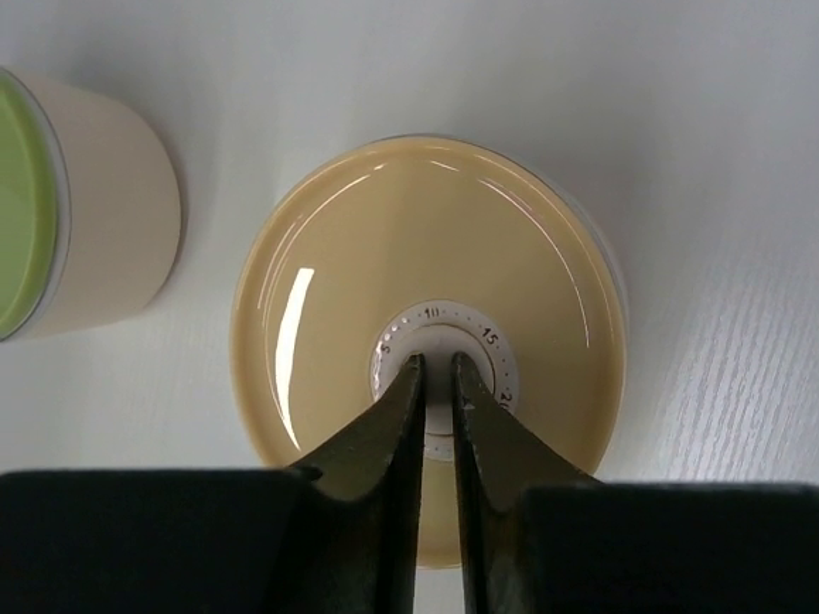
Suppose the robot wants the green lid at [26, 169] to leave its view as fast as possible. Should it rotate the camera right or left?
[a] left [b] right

b

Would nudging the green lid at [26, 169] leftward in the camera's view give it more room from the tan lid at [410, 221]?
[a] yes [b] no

a

